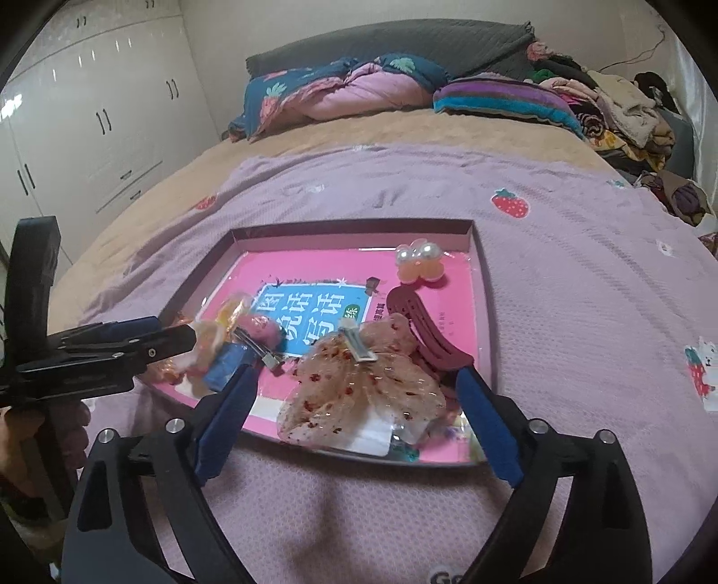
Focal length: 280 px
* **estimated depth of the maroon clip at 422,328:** 8.1 inches
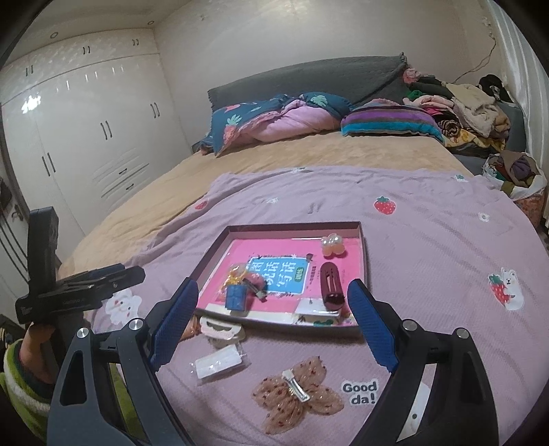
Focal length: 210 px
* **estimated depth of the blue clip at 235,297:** 12.5 inches
